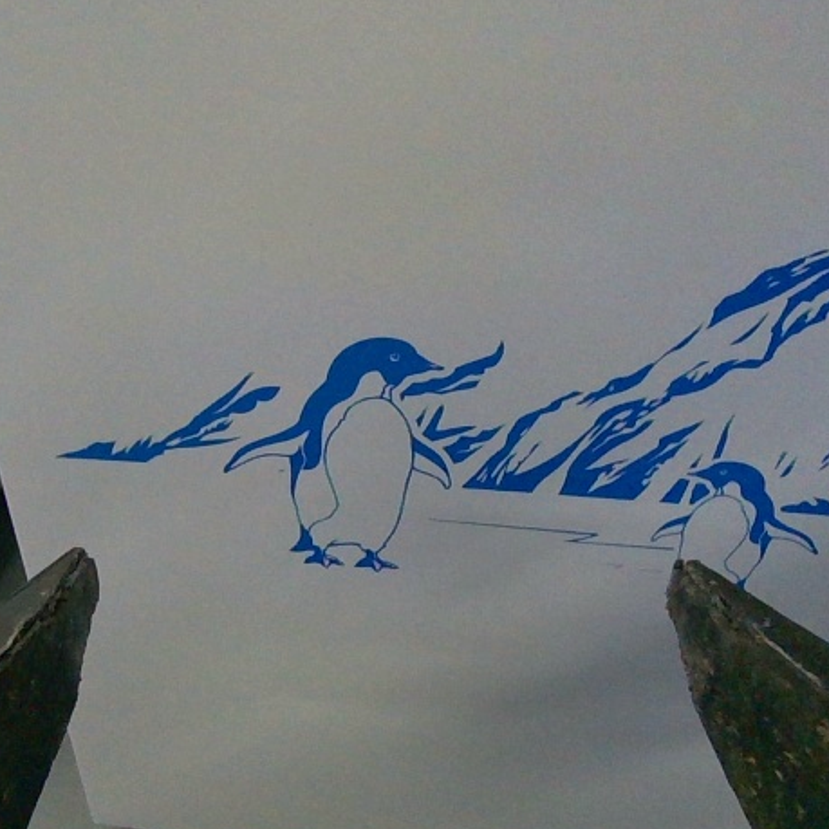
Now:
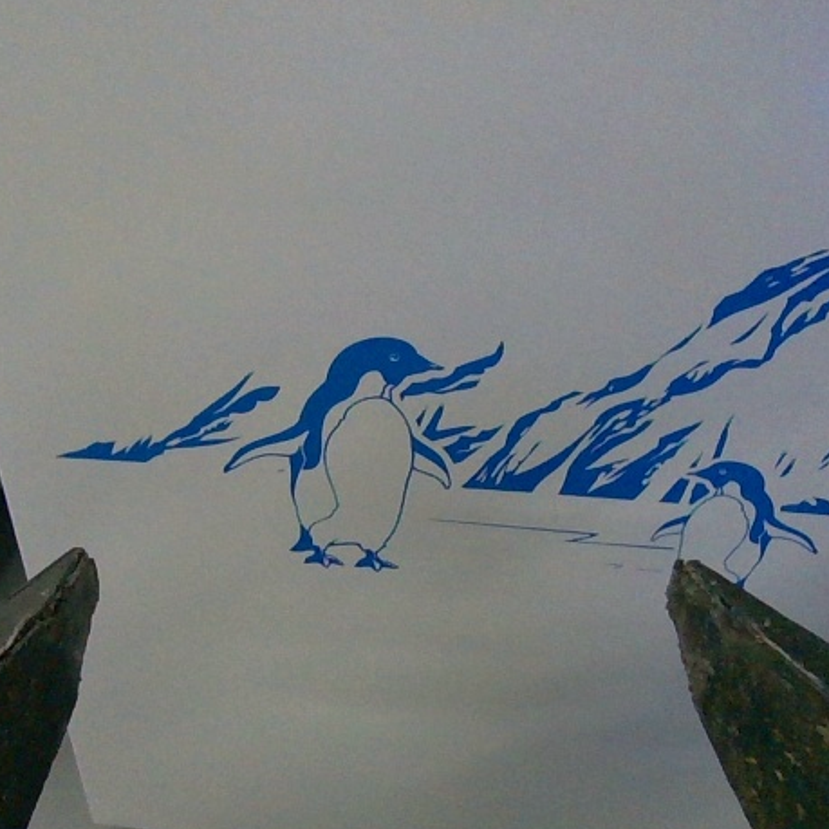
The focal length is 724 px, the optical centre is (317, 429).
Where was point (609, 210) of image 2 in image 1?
[609, 210]
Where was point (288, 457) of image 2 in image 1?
[288, 458]
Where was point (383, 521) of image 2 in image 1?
[383, 521]
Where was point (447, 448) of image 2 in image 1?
[447, 449]
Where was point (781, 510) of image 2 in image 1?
[781, 510]
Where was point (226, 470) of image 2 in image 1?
[226, 470]
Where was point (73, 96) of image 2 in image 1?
[72, 97]
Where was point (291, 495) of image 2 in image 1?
[291, 496]
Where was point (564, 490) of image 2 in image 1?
[564, 490]
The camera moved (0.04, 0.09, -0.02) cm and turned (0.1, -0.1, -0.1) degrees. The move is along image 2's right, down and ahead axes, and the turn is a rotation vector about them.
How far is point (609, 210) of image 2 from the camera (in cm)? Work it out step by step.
In image 1: (609, 210)
Lens distortion: small
Without the rotation = (609, 210) rotated by (-0.1, 0.1, 0.1) degrees = (611, 212)
Shift in x = 611 - 609 = 2 px, too small to triangulate
Depth ≈ 26.6 cm
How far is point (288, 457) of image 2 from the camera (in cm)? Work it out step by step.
In image 1: (288, 458)
Lens distortion: small
Without the rotation = (288, 458) rotated by (-0.1, 0.1, 0.1) degrees = (289, 459)
Shift in y = 459 - 457 = 2 px, too small to triangulate
Depth ≈ 33.5 cm
